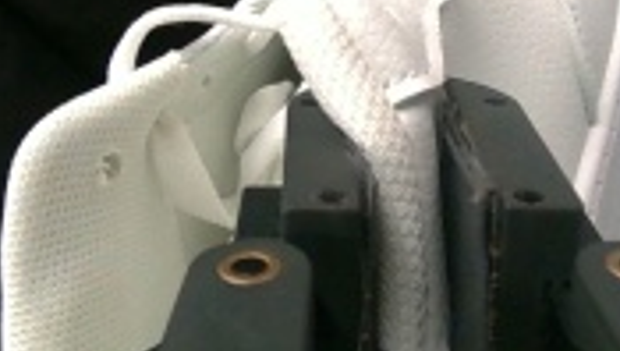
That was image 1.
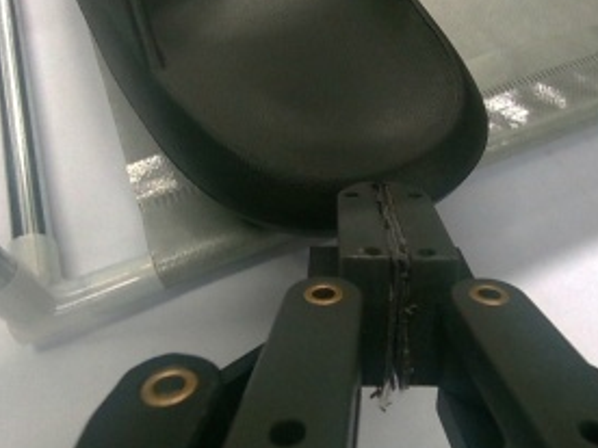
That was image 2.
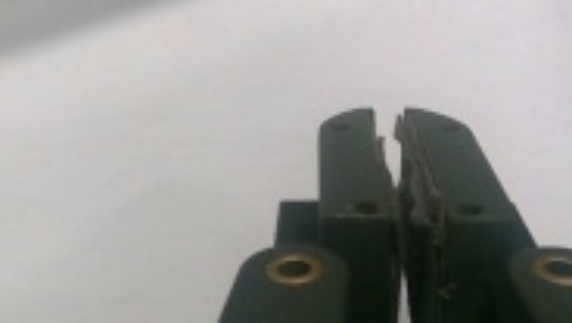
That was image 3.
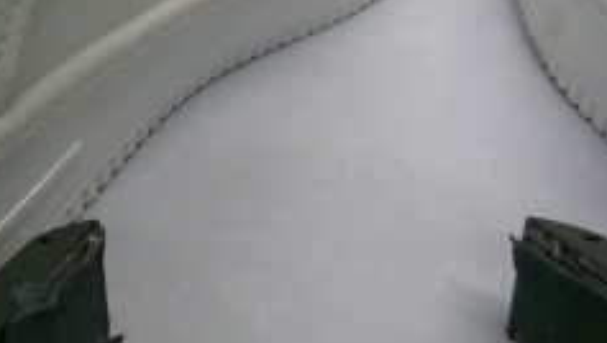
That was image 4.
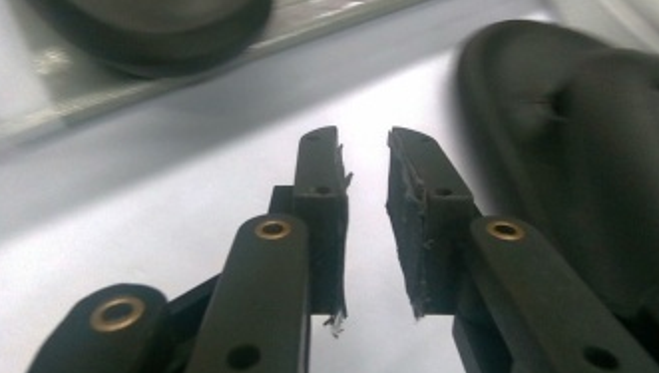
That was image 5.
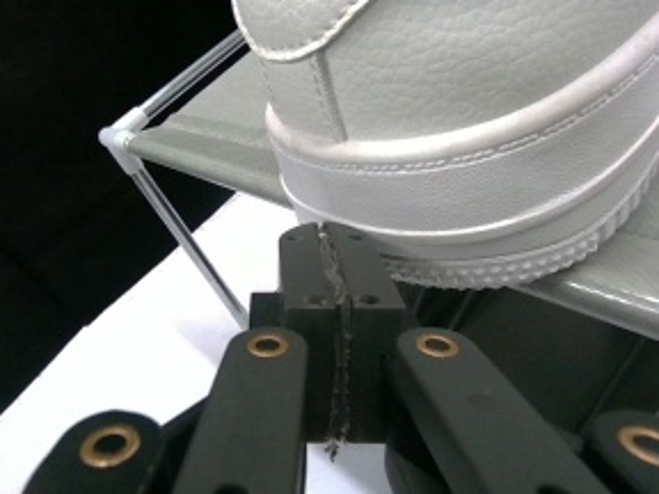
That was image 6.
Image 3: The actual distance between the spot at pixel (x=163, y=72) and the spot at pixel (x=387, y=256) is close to 9 centimeters.
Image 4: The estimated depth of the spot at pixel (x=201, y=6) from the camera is 12 centimeters.
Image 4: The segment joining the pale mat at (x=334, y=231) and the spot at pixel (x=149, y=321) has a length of 4 centimeters.
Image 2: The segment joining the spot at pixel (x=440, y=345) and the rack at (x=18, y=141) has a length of 15 centimeters.
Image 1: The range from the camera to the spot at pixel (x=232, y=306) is 7 centimeters.
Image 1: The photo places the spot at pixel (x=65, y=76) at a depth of 123 centimeters.
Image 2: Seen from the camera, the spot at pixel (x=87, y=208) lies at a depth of 15 centimeters.
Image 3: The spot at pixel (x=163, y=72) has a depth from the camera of 16 centimeters.
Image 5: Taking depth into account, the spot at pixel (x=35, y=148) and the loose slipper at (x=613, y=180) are 20 centimeters apart.
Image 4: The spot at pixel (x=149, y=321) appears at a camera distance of 10 centimeters.
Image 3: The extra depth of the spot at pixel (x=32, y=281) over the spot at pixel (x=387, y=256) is 5 centimeters.
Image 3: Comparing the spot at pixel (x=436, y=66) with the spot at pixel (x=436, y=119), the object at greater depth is the spot at pixel (x=436, y=66).
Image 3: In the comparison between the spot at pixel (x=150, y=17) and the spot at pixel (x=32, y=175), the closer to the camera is the spot at pixel (x=32, y=175).
